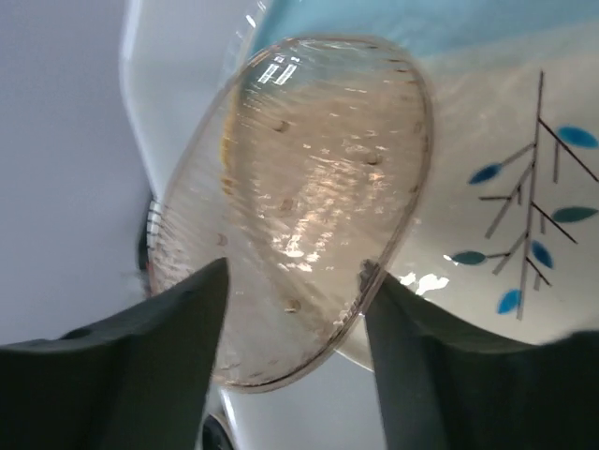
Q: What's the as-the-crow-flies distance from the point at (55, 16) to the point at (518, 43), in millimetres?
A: 430 millimetres.
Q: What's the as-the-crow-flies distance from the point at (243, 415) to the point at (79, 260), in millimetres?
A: 642 millimetres.
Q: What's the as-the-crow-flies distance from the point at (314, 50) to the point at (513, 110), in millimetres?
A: 91 millimetres.
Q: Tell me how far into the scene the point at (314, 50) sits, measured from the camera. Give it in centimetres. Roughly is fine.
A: 17 centimetres.
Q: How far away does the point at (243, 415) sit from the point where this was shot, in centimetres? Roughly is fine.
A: 22 centimetres.
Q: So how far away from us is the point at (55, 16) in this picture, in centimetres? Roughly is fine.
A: 37 centimetres.
